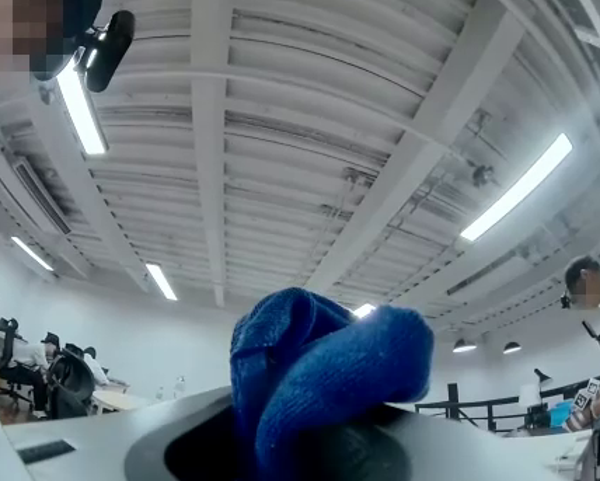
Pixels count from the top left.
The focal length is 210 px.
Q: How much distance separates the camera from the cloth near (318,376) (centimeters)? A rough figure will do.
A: 6 centimeters or so.
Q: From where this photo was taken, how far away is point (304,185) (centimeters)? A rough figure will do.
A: I'd say 204 centimeters.
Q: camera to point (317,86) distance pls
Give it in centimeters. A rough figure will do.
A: 128 centimeters.
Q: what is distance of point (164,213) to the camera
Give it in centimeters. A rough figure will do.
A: That's 236 centimeters.
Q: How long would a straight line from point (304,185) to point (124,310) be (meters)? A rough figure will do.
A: I'd say 3.82 meters.
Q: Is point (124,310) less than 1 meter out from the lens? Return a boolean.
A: False
